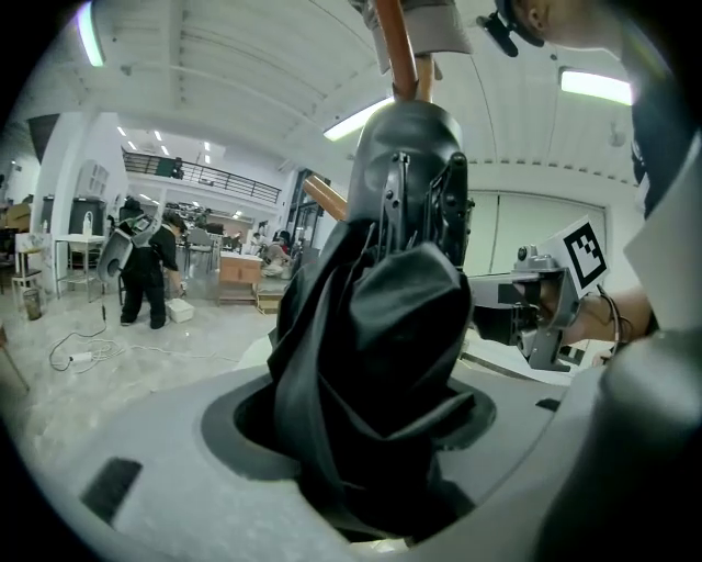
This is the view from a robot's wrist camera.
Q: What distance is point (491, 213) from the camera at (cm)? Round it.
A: Close to 201 centimetres.
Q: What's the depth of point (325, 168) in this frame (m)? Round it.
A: Around 3.12 metres.
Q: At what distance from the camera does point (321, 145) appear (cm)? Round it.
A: 241 centimetres, roughly.
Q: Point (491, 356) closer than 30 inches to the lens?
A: no
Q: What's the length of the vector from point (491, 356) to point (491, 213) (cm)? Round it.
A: The distance is about 212 centimetres.
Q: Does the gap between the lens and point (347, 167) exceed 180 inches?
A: no
